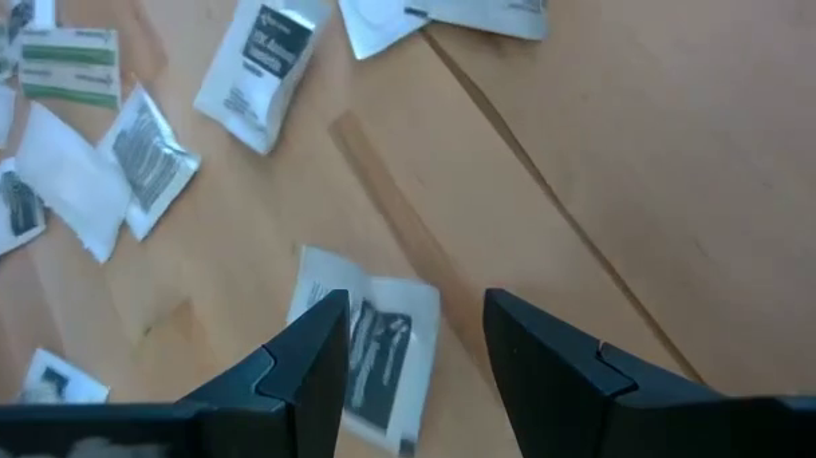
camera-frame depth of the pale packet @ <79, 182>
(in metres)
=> 0.209
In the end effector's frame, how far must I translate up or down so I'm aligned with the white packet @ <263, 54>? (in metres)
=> up: 0.063
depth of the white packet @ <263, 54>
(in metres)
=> 0.162
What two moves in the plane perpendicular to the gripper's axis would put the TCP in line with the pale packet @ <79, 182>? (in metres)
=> left: 0.158; up: 0.008
